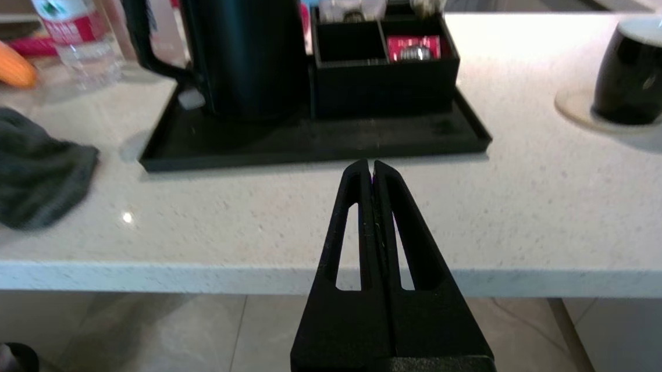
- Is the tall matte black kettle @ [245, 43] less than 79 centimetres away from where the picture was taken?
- Yep
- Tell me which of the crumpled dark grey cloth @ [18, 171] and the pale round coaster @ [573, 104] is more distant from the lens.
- The pale round coaster is further away.
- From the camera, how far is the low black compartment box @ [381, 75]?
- 43.0 centimetres from the camera.
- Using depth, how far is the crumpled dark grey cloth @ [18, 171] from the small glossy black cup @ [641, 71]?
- Roughly 61.7 centimetres.
